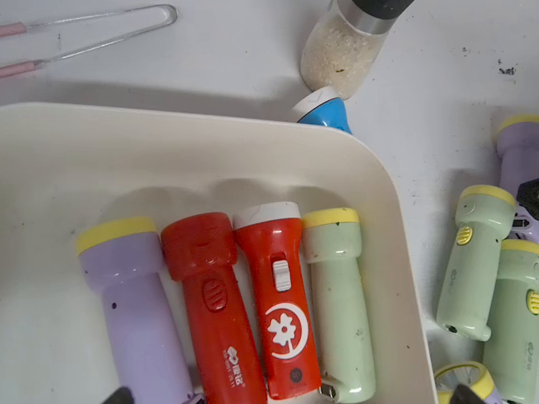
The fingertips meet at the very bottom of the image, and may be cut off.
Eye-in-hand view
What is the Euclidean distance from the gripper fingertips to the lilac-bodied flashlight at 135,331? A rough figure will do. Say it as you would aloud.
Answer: Thirteen centimetres
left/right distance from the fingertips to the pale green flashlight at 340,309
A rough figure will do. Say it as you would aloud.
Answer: Three centimetres right
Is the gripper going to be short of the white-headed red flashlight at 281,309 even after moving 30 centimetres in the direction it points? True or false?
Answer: False
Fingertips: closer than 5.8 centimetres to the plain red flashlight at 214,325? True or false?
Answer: False
